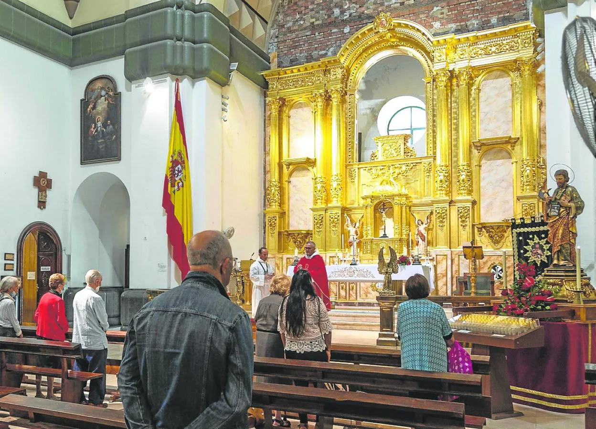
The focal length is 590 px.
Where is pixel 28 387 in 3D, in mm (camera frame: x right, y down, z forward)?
(-3656, 2347, 7949)

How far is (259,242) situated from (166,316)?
14.0 meters

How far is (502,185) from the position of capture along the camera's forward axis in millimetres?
13992

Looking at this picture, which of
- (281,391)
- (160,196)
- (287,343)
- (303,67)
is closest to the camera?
(281,391)

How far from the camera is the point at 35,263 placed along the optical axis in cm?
1346

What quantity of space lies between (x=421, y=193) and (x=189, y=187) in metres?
5.78

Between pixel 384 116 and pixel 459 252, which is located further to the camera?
pixel 384 116

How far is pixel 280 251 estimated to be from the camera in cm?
1616

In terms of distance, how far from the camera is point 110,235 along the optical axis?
52.2ft

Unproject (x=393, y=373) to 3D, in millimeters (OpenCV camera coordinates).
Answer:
(742, 1234, 4543)

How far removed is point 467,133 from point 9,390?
11.6 m

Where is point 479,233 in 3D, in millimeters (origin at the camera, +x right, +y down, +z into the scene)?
(4340, 450, 14000)

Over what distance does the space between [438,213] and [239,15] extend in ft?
24.2

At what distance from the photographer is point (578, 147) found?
10992 mm

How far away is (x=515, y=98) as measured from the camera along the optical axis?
13.8 metres

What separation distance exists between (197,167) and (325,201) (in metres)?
3.77

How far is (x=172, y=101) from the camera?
44.2ft

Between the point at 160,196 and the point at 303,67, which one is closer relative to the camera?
the point at 160,196

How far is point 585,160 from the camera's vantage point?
35.4 feet

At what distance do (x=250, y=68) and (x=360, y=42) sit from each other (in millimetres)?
3042

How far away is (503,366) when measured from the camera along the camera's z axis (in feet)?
20.1

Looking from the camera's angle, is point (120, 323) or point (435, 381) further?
point (120, 323)

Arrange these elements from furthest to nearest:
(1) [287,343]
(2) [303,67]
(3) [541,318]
(2) [303,67], (3) [541,318], (1) [287,343]
